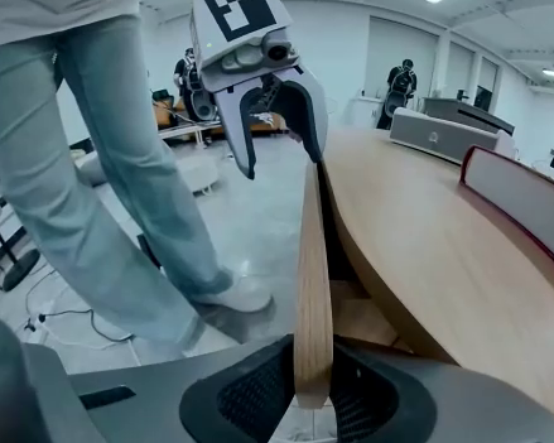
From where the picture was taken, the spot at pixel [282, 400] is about 0.071 meters away.
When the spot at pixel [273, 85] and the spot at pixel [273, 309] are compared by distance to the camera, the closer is the spot at pixel [273, 85].
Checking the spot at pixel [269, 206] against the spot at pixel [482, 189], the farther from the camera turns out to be the spot at pixel [269, 206].
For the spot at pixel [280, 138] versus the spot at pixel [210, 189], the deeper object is the spot at pixel [280, 138].
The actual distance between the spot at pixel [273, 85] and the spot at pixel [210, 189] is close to 1.236 meters.
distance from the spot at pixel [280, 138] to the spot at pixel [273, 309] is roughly 3.413 meters
